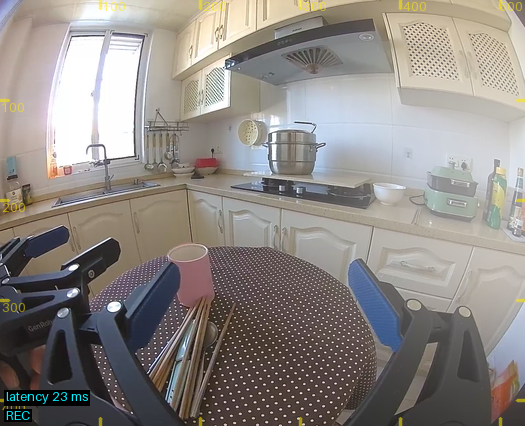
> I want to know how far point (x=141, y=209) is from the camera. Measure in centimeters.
118.6 centimetres
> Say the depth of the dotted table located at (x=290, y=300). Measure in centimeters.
40.4 centimetres
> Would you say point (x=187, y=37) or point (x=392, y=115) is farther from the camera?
point (x=187, y=37)
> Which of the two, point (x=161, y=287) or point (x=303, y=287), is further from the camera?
point (x=303, y=287)
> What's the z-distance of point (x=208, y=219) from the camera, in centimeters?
134.0 centimetres
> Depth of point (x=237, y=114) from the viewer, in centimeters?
166.2 centimetres
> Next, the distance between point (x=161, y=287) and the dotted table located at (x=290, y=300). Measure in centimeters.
36.5 centimetres
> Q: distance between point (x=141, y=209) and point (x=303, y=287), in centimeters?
115.8 centimetres
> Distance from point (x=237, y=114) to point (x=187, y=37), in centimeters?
100.0 centimetres
